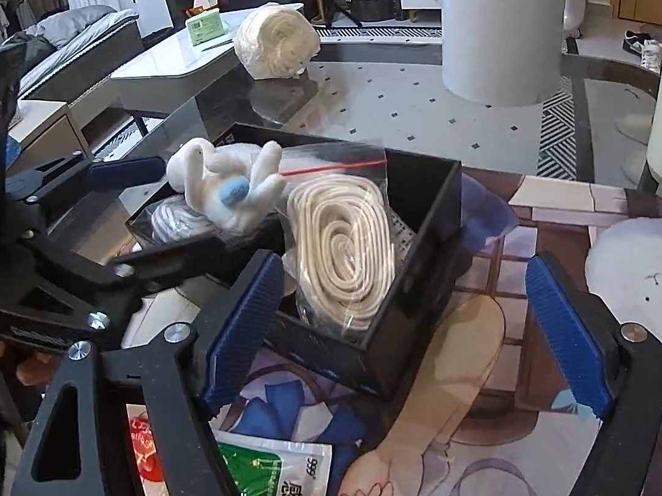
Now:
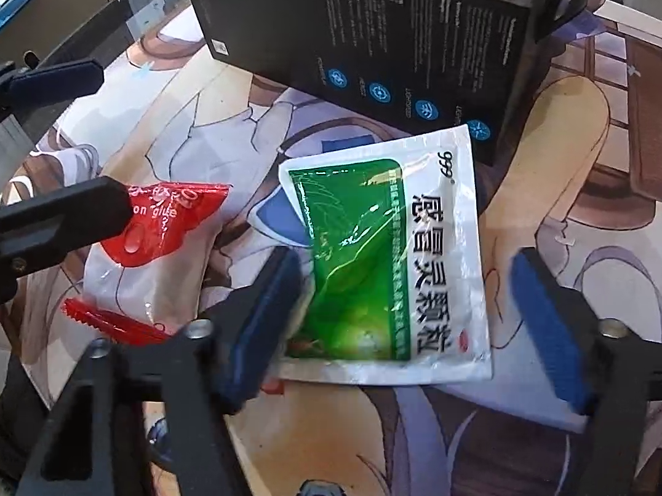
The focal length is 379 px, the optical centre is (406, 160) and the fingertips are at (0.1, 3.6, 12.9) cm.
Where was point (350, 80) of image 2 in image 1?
[275, 345]
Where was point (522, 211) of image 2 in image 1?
[414, 439]
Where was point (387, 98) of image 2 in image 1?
[303, 361]
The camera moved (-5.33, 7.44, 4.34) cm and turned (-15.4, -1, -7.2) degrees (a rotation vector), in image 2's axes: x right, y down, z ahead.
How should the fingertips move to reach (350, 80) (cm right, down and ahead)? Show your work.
Same point in image 1: (275, 345)
Lens distortion: too large to triangulate
Estimated depth ≈ 15.8 cm
Right of the camera = (x − centre x) × depth / focal length = (350 − 406) × 15.8 / 379 = -2.3 cm
Down from the camera = (y − centre y) × depth / focal length = (80 − 160) × 15.8 / 379 = -3.3 cm
From the fingertips = (right, down, depth) − fingertips = (-2.3, -3.3, 15.8) − (0.1, 3.6, 12.9) = (-2.4, -6.9, 2.9) cm
Between the fingers? no
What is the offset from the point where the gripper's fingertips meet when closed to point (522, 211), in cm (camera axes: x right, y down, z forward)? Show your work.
Same point in image 1: (414, 439)
Lens distortion: too large to triangulate
Estimated depth ≈ 14.0 cm
Right of the camera ≈ 4.5 cm
Down from the camera ≈ 2.0 cm
From the fingertips = (right, down, depth) − fingertips = (4.5, 2.0, 14.0) − (0.1, 3.6, 12.9) = (4.4, -1.6, 1.1) cm
Between the fingers? maybe
